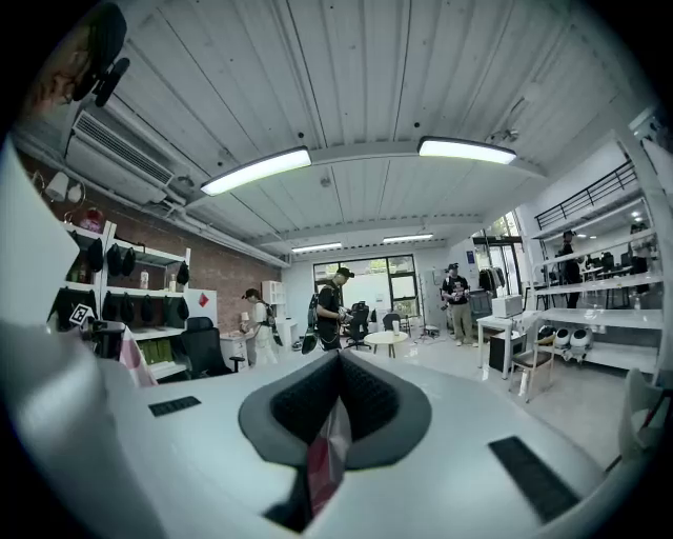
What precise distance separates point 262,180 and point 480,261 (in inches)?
305.09

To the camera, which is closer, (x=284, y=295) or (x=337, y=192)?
(x=337, y=192)

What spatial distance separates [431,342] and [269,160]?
5.183 m

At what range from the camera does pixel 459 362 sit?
2458 mm

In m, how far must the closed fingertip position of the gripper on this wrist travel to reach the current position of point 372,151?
2.162

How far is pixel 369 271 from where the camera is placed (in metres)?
5.991

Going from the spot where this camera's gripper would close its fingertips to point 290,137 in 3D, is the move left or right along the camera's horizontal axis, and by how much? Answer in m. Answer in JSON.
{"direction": "left", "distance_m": 0.537}

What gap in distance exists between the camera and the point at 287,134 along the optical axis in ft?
4.771

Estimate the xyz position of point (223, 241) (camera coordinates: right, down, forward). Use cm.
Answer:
(-251.5, -71.2, 307.6)

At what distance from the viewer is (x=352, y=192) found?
272.0 cm

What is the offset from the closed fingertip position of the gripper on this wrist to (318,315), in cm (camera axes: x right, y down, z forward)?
(-27.0, 54.5, 215.3)

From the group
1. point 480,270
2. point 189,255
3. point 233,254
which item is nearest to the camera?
point 189,255

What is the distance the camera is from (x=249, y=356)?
3461mm

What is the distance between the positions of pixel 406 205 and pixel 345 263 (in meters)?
3.355

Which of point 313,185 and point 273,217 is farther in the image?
point 273,217

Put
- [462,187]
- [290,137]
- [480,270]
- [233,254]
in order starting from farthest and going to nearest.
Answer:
[480,270] > [233,254] > [462,187] > [290,137]

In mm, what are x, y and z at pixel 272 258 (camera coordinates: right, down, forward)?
(-2084, -495, 4964)

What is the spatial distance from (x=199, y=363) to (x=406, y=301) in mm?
6064

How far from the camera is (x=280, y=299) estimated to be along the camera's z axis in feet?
17.979

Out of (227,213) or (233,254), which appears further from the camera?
(233,254)

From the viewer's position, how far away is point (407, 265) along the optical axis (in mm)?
5804

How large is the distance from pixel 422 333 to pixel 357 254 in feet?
11.955

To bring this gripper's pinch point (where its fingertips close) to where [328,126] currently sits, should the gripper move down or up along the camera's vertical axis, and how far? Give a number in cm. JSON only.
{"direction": "up", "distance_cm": 169.9}

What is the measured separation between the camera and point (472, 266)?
533.1cm

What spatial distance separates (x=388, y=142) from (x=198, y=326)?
138.14 inches

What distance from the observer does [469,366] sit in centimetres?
219.2

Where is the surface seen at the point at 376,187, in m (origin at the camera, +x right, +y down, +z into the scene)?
(0.708, -1.536, 2.625)
